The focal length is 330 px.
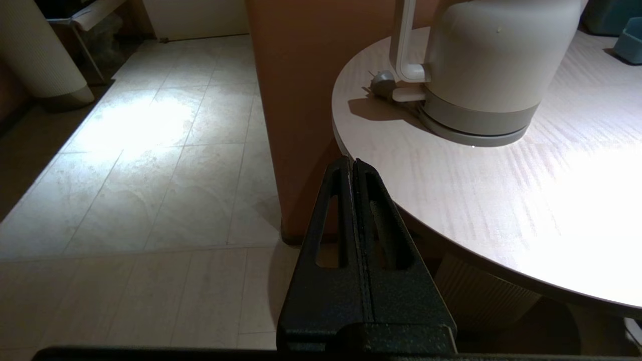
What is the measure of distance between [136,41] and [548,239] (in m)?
3.132

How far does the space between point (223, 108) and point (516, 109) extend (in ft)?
5.869

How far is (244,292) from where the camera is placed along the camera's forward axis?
1.119 metres

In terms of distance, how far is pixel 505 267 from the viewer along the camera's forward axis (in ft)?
0.936

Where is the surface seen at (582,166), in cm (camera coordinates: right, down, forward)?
(30.4, -2.0, 37.3)

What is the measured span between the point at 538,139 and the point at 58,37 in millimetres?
2582

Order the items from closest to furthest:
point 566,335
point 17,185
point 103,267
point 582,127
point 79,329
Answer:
point 582,127 → point 566,335 → point 79,329 → point 103,267 → point 17,185

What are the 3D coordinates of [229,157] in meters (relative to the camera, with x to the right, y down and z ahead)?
(-0.447, -0.132, 1.616)

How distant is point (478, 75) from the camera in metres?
0.345

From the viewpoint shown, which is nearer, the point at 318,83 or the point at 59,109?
the point at 318,83

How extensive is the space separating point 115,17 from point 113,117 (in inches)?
34.41

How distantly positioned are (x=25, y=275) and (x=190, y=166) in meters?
0.732

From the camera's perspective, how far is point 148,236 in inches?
51.24

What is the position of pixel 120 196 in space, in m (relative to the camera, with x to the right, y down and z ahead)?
(-0.898, 0.057, 1.468)

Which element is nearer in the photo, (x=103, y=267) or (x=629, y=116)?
(x=629, y=116)

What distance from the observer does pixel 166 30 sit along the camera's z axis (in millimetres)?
2658

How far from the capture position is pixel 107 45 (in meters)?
2.235

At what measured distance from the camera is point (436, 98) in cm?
39.4

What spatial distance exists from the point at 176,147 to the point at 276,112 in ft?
3.470

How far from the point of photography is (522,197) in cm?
34.2

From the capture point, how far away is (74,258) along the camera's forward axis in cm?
124.7

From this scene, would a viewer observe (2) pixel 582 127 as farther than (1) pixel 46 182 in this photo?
No

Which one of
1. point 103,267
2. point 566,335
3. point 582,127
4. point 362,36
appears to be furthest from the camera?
point 103,267
